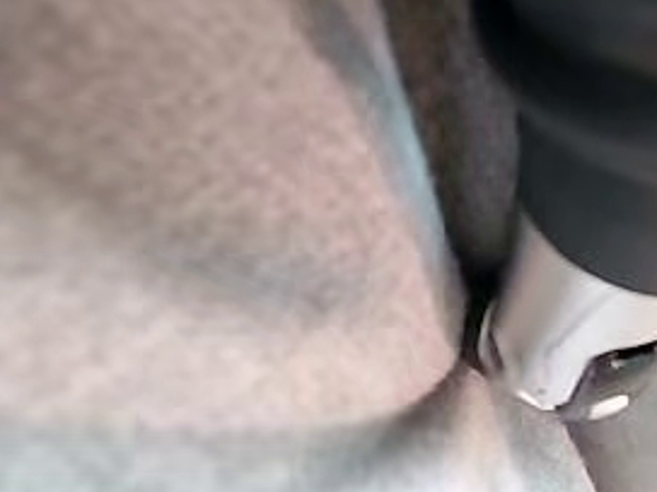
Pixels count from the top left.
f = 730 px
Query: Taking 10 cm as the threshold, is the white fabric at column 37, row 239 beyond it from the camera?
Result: no
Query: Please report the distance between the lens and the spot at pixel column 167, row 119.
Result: about 6.7 cm
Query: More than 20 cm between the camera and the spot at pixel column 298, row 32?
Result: no
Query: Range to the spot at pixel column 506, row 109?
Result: about 8.3 cm
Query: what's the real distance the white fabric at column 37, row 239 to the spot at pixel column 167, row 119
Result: about 1.4 cm
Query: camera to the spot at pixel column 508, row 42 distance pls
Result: about 6.8 cm
